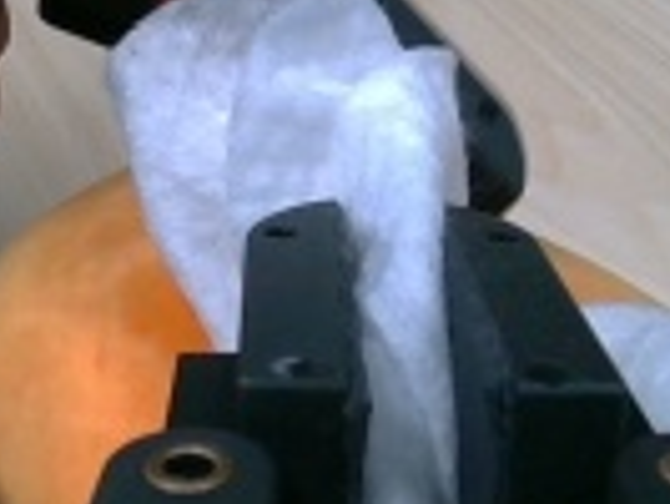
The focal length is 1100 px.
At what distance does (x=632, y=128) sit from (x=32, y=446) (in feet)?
0.733

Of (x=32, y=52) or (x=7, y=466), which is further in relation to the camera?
(x=32, y=52)

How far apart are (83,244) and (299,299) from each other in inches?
1.74

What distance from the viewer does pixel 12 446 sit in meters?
0.099

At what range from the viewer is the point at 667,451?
71mm

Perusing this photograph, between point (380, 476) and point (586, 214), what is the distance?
0.634 feet

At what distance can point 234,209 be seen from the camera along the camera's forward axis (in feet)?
0.349

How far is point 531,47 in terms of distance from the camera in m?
0.317

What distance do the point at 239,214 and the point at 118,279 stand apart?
16 millimetres

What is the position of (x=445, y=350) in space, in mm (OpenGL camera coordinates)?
(9, -8, -93)

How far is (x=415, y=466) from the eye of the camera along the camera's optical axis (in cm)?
8.8

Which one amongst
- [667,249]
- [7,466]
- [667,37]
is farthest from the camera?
[667,37]

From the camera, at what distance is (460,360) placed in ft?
0.293

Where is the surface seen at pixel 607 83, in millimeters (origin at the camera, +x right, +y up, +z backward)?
(74, 46, -304)

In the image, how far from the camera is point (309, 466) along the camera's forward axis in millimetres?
74

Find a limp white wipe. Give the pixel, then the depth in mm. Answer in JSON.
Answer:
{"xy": [314, 123], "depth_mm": 110}

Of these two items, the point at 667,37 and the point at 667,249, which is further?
the point at 667,37

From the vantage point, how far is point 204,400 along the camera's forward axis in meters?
0.083
